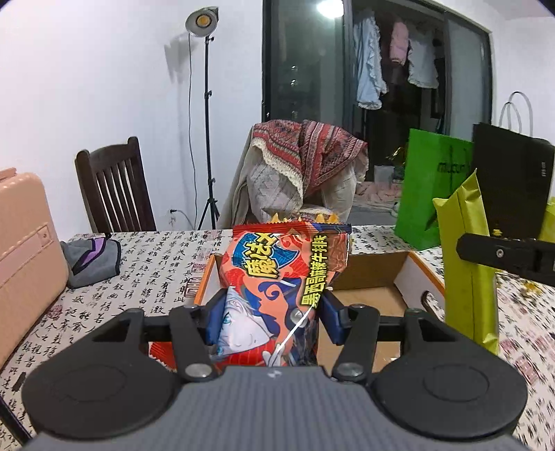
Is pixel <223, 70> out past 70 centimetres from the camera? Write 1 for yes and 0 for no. 1
